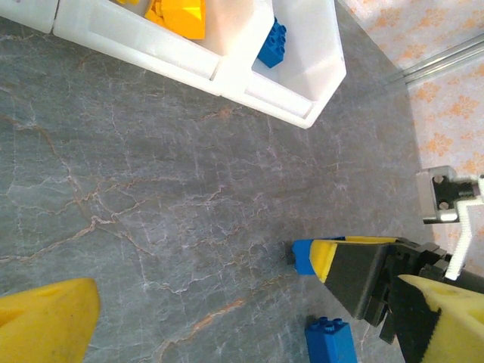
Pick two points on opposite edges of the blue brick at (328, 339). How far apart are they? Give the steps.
Real span ≈ 4.4 cm
Edges: (306, 339), (352, 339)
Span in the image = 352 - 306 = 46 px
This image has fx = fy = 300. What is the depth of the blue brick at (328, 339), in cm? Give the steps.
Distance = focal length × real span / span in the image = 300 × 4.4 / 46 = 28.7 cm
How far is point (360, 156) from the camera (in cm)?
46.0
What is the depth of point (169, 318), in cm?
20.1
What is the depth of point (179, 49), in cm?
20.3
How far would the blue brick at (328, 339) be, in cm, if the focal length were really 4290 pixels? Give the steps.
Distance = focal length × real span / span in the image = 4290 × 4.4 / 46 = 410.3 cm
